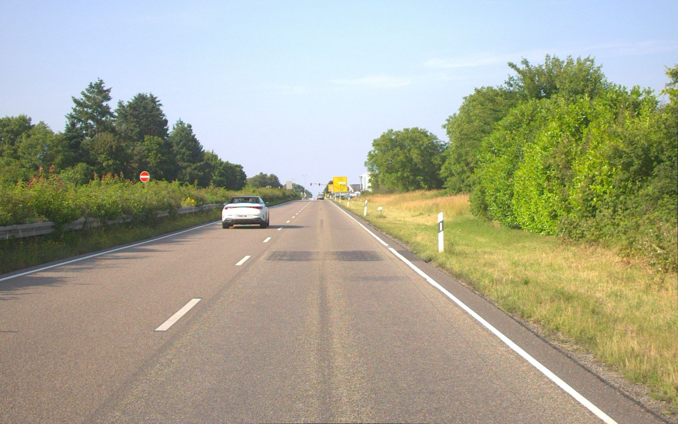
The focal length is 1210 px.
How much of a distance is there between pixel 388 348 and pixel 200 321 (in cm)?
307

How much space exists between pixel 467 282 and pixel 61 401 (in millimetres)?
13003

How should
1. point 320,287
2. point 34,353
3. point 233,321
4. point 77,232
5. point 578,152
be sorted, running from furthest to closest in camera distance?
point 578,152, point 77,232, point 320,287, point 233,321, point 34,353

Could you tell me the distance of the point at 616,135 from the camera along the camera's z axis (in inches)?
1295

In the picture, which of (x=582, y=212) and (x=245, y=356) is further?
(x=582, y=212)

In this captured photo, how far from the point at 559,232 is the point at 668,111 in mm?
6452

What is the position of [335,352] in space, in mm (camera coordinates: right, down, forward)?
(-13, 1376, 11553)

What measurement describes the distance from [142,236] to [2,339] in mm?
24751

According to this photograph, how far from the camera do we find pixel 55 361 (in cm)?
1085

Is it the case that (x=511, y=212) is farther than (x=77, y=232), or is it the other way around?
(x=511, y=212)

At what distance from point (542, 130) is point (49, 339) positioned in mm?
32387

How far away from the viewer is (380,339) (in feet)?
41.1

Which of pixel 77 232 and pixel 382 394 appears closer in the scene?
pixel 382 394

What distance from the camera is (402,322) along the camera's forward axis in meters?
14.3

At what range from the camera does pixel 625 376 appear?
35.1 ft

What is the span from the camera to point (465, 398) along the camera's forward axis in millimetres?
9057

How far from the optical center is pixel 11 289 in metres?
18.3

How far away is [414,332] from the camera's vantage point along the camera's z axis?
13223mm

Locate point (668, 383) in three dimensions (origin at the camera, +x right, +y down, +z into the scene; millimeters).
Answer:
(2680, 1408, 9775)

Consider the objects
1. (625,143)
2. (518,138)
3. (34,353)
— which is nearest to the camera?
(34,353)

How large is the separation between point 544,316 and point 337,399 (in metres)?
6.73

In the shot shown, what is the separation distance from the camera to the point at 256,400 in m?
9.00

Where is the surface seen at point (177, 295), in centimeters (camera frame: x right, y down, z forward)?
(-232, 127, 1768)
